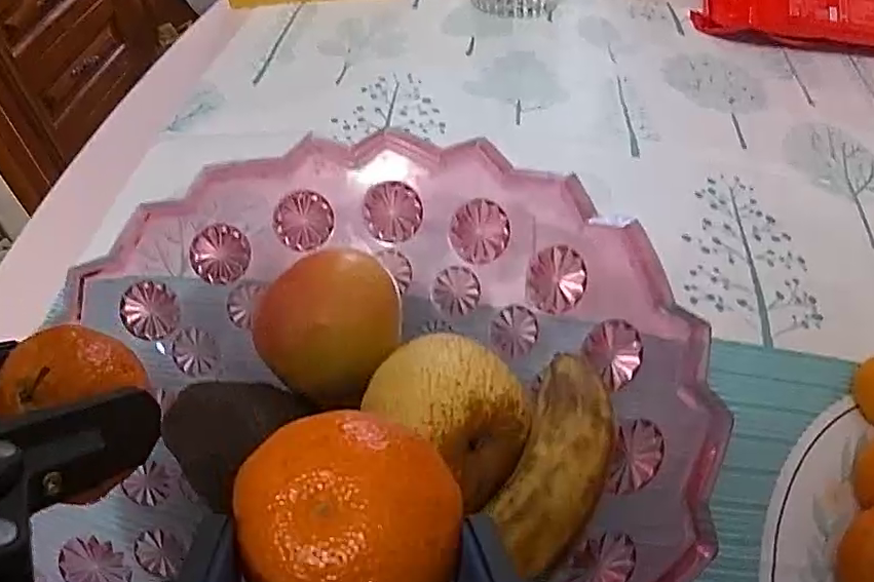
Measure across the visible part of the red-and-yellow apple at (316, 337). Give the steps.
True size ≈ 6.1 cm
Opposite edges: (283, 384), (375, 258)
Size in the image = √((375 − 283)² + (384 − 258)²) = 156 px
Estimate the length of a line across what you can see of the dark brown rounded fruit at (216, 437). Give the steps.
True size ≈ 4.8 cm
Opposite edges: (184, 477), (263, 382)
Size in the image = √((263 − 184)² + (477 − 382)²) = 124 px
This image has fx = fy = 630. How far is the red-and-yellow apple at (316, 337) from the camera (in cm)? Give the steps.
Depth = focal length × true size / size in the image = 630 × 6.1 / 156 = 24.6 cm
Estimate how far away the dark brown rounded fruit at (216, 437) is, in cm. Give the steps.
Depth = focal length × true size / size in the image = 630 × 4.8 / 124 = 24.4 cm
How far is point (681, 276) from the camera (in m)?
0.29
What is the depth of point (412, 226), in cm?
28.8
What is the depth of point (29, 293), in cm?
37.4
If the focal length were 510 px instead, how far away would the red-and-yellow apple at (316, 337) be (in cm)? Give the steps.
Depth = focal length × true size / size in the image = 510 × 6.1 / 156 = 19.9 cm
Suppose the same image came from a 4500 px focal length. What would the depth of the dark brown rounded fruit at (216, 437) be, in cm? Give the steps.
Depth = focal length × true size / size in the image = 4500 × 4.8 / 124 = 174.2 cm
